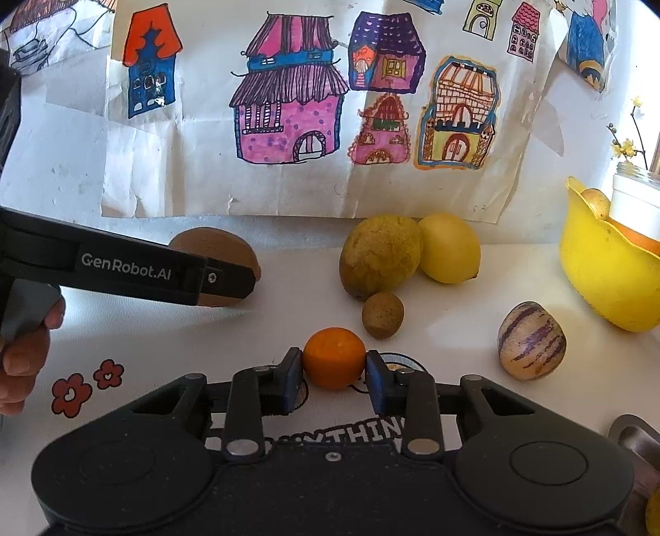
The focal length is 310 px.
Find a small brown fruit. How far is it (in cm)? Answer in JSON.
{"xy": [383, 316], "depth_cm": 18.3}
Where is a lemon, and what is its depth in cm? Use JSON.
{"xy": [450, 248], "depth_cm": 21.8}
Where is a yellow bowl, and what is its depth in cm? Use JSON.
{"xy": [598, 264], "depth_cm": 21.1}
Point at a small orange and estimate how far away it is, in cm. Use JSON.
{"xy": [334, 357], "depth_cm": 13.2}
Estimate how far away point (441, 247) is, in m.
0.22
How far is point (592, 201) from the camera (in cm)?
24.3
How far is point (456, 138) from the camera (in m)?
0.22
